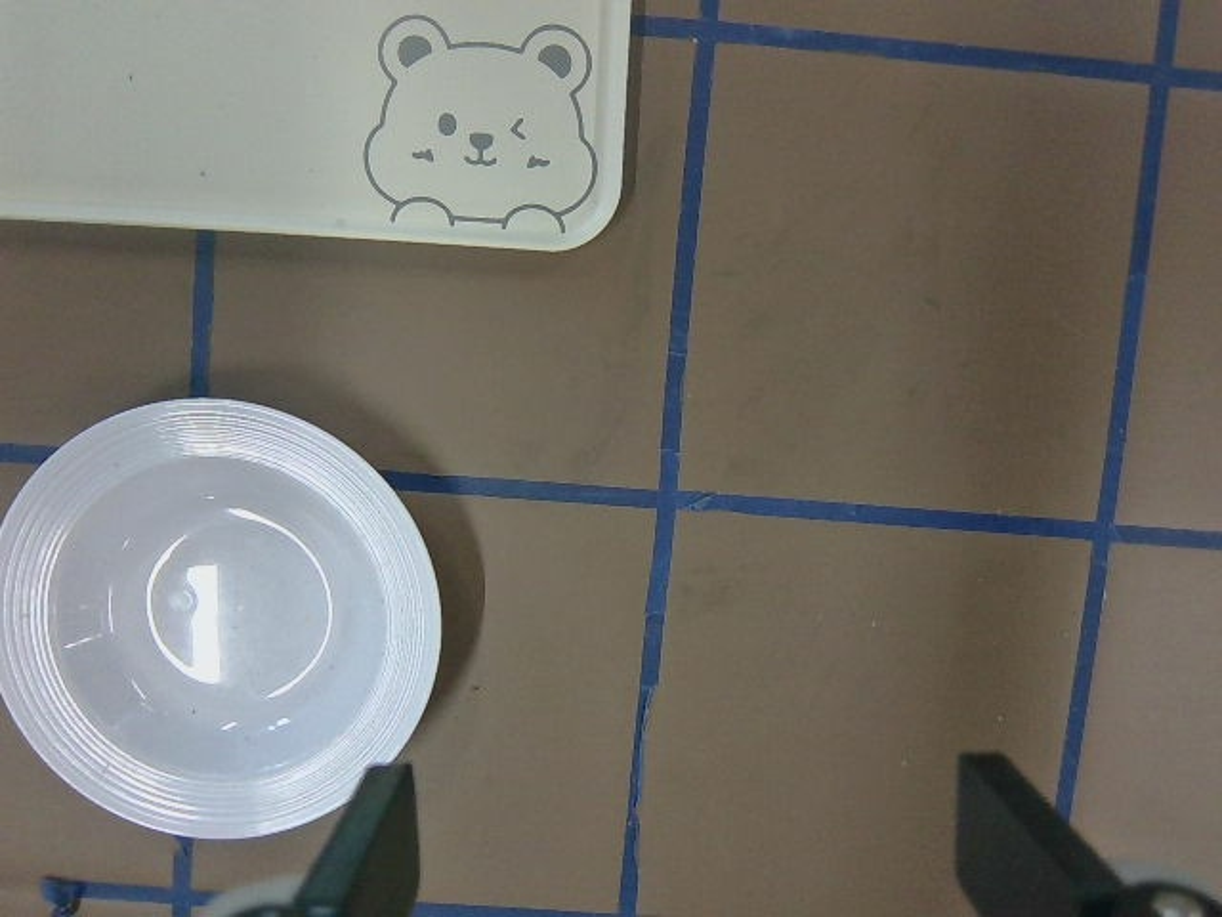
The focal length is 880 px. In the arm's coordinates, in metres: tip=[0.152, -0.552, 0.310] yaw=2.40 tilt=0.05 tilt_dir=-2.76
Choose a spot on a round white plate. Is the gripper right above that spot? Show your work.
Round white plate: at (201, 616)
Where the gripper would land: (626, 542)
Gap right in the picture ≈ -0.224 m
Gap up in the picture ≈ -0.035 m
Picture right, in the arm's axes = (cos(yaw), sin(yaw)) = (cos(2.40), sin(2.40)) = (-0.737, 0.675)
Picture up, in the arm's axes = (-sin(yaw), cos(yaw)) = (-0.675, -0.737)
Move = gap right × picture right + gap up × picture up = -0.224 × (-0.737, 0.675) + (-0.035) × (-0.675, -0.737) = (0.189, -0.125) m
Target = tip + move = (0.152, -0.552) + (0.189, -0.125) = (0.341, -0.677) m
Length of the move = √(0.189² + (-0.125)²) = 0.227 m
Lined up (within 0.02 m)? 0.227 ≥ 0.02, so no
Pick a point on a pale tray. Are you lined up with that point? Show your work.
Pale tray: at (231, 117)
Where the gripper would land: (626, 542)
Gap right in the picture ≈ -0.194 m
Gap up in the picture ≈ 0.219 m
Picture right, in the arm's axes = (cos(yaw), sin(yaw)) = (cos(2.40), sin(2.40)) = (-0.737, 0.675)
Picture up, in the arm's axes = (-sin(yaw), cos(yaw)) = (-0.675, -0.737)
Move = gap right × picture right + gap up × picture up = -0.194 × (-0.737, 0.675) + 0.219 × (-0.675, -0.737) = (-0.005, -0.292) m
Target = tip + move = (0.152, -0.552) + (-0.005, -0.292) = (0.147, -0.844) m
Length of the move = √((-0.005)² + (-0.292)²) = 0.292 m
Lined up (within 0.02 m)? 0.292 ≥ 0.02, so no
